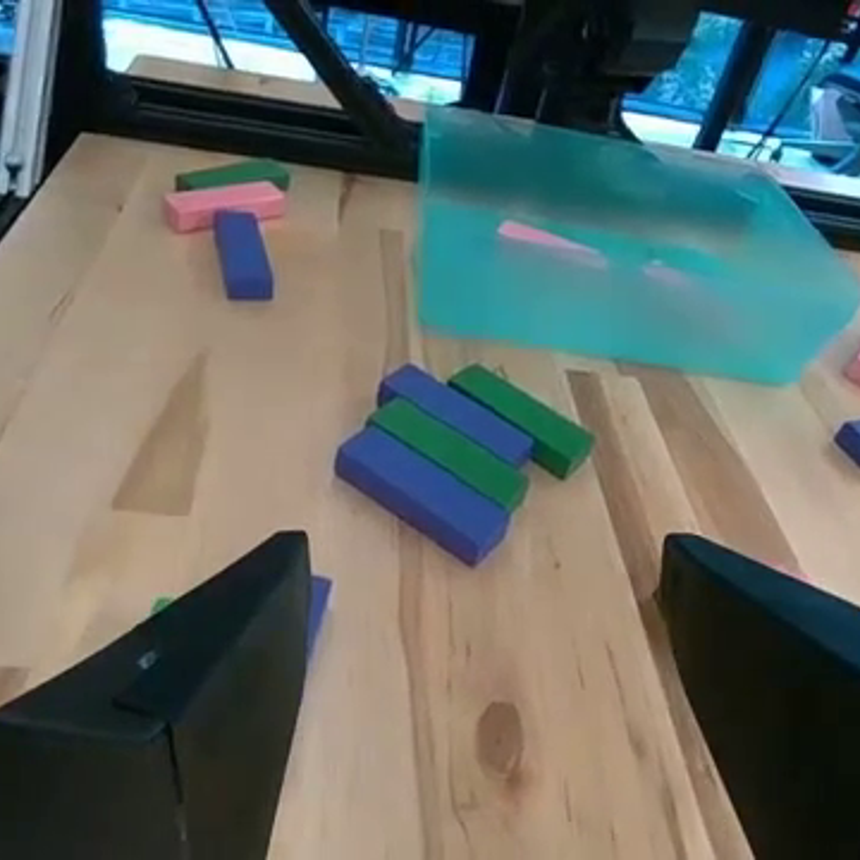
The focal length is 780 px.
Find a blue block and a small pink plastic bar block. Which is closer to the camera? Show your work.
Blue block: pixel (462, 521), depth ≈ 31.5 cm
Small pink plastic bar block: pixel (192, 206), depth ≈ 47.0 cm
Compare the depths: 31.5 < 47.0
Answer: blue block
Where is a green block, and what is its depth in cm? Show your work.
Position in the image: (564, 443)
Edges: (462, 372), (581, 461)
Size in pixels = √((581 - 462)² + (461 - 372)²) = 149 px
Real size ≈ 7.4 cm
Depth = focal length · real size / size in pixels = 780 · 7.4 / 149 = 38.7 cm
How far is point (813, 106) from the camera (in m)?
3.254
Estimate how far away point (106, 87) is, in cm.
54.2
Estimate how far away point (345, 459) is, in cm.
33.0
